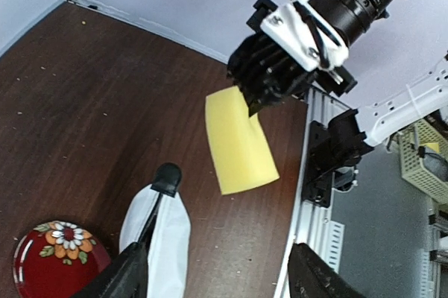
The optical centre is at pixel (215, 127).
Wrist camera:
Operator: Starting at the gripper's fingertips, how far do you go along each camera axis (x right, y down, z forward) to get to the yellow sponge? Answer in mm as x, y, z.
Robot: (20, -23, 94)
